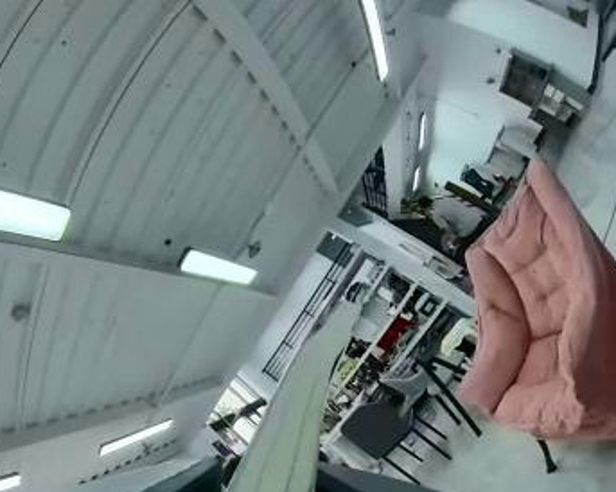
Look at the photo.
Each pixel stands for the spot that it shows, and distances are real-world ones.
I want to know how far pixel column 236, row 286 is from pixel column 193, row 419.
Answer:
2.29 m.
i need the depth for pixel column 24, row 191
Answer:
1.09 m.
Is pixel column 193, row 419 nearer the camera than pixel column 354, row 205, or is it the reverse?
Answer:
Pixel column 193, row 419.
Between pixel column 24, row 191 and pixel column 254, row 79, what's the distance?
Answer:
1.91 m.
